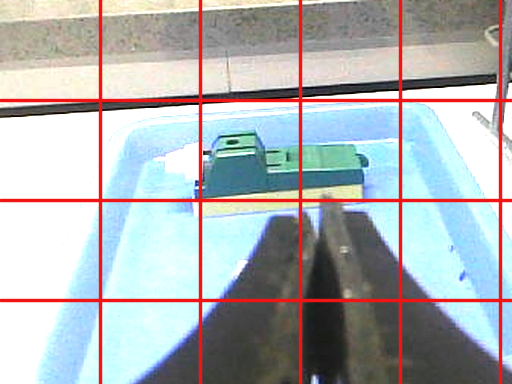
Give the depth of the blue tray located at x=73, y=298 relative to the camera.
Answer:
17.0 inches
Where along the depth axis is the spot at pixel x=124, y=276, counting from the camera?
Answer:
18.9 inches
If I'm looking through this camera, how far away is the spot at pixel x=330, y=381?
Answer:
4.2 inches
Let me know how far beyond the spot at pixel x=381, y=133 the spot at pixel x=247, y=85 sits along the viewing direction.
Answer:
4.4 inches
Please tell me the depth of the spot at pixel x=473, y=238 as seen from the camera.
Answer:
17.6 inches
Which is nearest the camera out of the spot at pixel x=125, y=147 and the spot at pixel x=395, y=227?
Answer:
the spot at pixel x=395, y=227
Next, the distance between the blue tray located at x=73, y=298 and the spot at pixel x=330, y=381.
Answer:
13.5 inches
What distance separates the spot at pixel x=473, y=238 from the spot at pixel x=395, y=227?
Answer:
2.6 inches
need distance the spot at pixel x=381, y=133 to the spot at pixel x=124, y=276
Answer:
9.8 inches
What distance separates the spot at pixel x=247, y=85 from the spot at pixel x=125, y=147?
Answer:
7.0 inches
